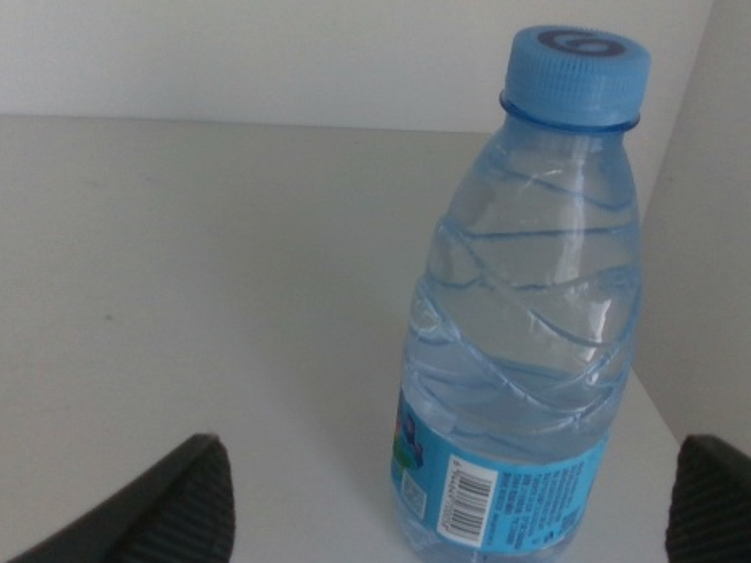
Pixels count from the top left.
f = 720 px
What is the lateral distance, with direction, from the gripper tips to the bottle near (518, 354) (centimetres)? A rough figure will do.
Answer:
right: 2 centimetres
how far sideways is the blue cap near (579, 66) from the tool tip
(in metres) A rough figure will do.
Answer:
right: 0.03 metres
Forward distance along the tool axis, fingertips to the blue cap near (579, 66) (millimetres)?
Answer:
roughly 57 millimetres
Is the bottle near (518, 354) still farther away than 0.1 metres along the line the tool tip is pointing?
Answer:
no
